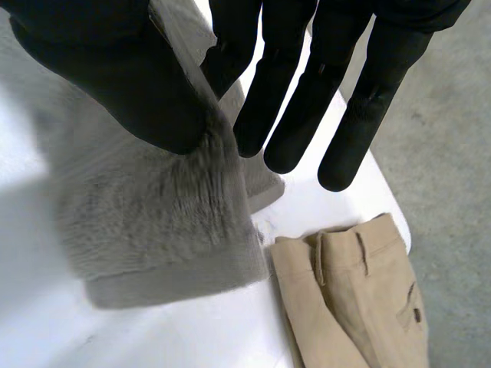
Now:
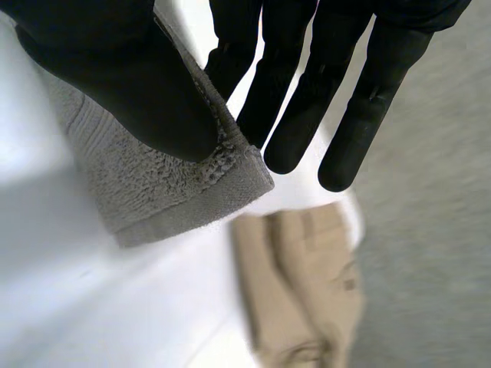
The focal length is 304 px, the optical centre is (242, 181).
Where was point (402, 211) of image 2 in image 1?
[458, 214]
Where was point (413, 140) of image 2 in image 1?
[467, 130]
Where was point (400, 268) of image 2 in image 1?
[461, 280]
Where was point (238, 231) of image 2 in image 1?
[276, 261]
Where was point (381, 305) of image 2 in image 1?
[440, 323]
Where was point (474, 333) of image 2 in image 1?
out of view
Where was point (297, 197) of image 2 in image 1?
[336, 209]
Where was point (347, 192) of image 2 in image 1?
[389, 196]
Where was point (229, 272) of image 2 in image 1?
[269, 314]
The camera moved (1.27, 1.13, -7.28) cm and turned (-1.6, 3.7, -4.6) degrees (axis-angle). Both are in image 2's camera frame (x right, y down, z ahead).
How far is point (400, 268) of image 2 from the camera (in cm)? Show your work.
In image 1: (461, 280)
Lens distortion: small
With the camera's turn undone = (461, 280) rotated by (1.6, -3.7, 4.6) degrees = (423, 282)
Disparity in x = 423 - 400 = 23 px
Pixels from centre = 423 - 242 = 181 px
Depth = (focal length * move right - pixels from centre * move ahead) / disparity = (304 * 1.27 - 181 * (-7.28)) / 23 = (386.08 - (-1317.68)) / 23 = 1703.76 / 23 = 74.1 cm
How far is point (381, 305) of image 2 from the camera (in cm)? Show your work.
In image 1: (440, 323)
Lens distortion: small
With the camera's turn undone = (440, 323) rotated by (1.6, -3.7, 4.6) degrees = (400, 322)
Disparity in x = 400 - 381 = 19 px
Pixels from centre = 400 - 242 = 158 px
Depth = (focal length * move right - pixels from centre * move ahead) / disparity = (304 * 1.27 - 158 * (-7.28)) / 19 = (386.08 - (-1150.24)) / 19 = 1536.32 / 19 = 80.9 cm
